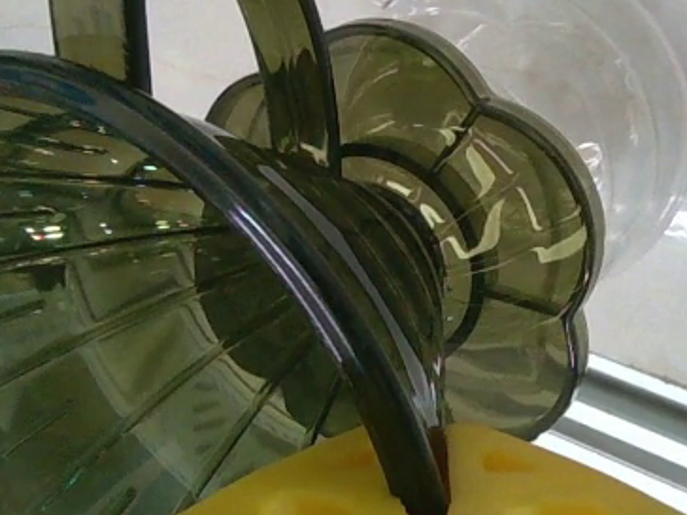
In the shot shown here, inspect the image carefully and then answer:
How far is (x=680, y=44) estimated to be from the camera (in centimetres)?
20.0

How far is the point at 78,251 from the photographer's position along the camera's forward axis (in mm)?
137

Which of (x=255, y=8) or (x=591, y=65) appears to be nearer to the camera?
(x=255, y=8)

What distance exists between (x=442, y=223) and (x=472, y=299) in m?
0.02

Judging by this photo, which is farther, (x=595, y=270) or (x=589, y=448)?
(x=589, y=448)

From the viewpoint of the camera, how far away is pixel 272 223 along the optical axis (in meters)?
0.07

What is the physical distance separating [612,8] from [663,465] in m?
0.16

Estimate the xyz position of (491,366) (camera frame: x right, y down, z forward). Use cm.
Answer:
(3.0, 2.2, 15.1)

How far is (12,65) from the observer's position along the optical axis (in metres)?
0.08

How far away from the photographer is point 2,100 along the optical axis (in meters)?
0.10

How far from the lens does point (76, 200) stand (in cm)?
13.0

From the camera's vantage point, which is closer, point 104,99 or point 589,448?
point 104,99

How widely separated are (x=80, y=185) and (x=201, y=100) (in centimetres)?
18.7

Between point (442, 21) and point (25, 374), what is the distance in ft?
0.53

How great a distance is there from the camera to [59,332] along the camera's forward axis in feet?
0.46

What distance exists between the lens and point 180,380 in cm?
14.9

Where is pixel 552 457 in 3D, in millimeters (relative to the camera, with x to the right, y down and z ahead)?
(23, 22, 81)

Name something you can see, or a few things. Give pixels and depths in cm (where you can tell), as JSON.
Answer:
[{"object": "clear glass server", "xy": [591, 74]}, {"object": "dark olive dripper", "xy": [148, 310], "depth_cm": 14.6}]
